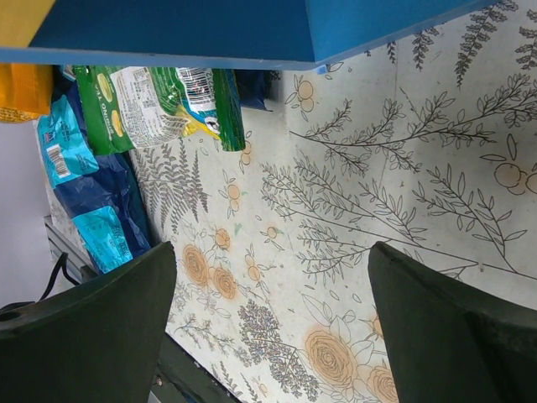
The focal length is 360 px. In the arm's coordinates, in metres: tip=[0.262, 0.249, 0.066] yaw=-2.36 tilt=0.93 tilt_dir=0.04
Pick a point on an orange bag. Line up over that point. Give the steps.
Orange bag: pixel (4, 88)
Spot straight below the gripper: (355, 215)
Error right in the picture ≈ -0.275 m
Error up in the picture ≈ 0.070 m
Picture right, in the arm's axes = (cos(yaw), sin(yaw)) = (cos(-2.36), sin(-2.36)) = (-0.710, -0.704)
Picture up, in the arm's axes = (-sin(yaw), cos(yaw)) = (0.704, -0.710)
Move = error right × picture right + error up × picture up = -0.275 × (-0.710, -0.704) + 0.070 × (0.704, -0.710) = (0.245, 0.144) m
New position = tip + move = (0.262, 0.249) + (0.245, 0.144) = (0.507, 0.393) m
Distance to move = √(0.245² + 0.144²) = 0.284 m
Lined up before the move (within 0.02 m)? 0.284 ≥ 0.02, so no
